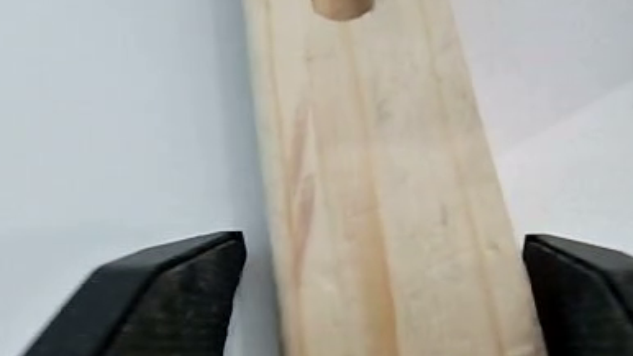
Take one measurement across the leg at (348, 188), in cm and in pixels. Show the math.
True size ≈ 4.0 cm
Endpoints: (267, 201), (494, 165)
Size in the image = √((494 − 267)² + (201 − 165)²) = 230 px
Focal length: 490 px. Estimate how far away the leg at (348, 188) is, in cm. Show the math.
Depth = focal length × true size ÷ size in the image = 490 × 4.0 ÷ 230 = 8.5 cm
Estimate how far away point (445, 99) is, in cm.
9.2
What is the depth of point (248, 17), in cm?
9.6
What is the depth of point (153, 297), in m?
0.067
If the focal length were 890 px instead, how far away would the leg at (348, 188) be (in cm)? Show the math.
Depth = focal length × true size ÷ size in the image = 890 × 4.0 ÷ 230 = 15.5 cm
